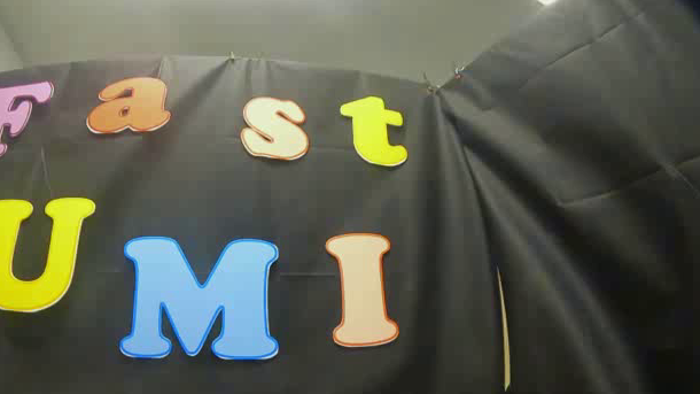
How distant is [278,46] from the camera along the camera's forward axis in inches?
85.96

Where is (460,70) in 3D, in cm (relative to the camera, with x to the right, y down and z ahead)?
(38.9, -47.7, 111.6)

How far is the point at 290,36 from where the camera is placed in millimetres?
2134

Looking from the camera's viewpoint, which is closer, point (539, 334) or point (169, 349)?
point (169, 349)

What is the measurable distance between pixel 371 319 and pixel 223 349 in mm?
326

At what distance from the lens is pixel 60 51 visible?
170.1cm

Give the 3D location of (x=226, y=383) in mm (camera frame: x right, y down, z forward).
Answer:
(-227, 412, 603)

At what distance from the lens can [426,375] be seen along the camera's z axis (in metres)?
0.754

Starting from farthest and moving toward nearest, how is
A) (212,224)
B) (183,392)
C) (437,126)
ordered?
(437,126), (212,224), (183,392)

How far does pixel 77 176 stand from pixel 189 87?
406mm

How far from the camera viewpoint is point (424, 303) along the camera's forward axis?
2.724 feet

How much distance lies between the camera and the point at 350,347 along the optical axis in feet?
2.364

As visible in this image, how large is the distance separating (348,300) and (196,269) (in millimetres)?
332

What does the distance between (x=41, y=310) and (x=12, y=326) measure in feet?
0.313

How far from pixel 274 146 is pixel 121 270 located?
48.7 centimetres

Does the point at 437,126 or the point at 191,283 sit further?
the point at 437,126

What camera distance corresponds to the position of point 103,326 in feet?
1.873

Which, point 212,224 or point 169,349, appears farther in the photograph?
point 212,224

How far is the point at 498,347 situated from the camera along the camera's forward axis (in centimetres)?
82.0

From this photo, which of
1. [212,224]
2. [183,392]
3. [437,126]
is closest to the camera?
[183,392]

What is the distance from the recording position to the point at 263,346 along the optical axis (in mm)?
654

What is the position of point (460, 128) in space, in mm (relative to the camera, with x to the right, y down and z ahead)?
(354, -251, 1102)

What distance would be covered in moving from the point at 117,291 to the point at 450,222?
81.2 cm
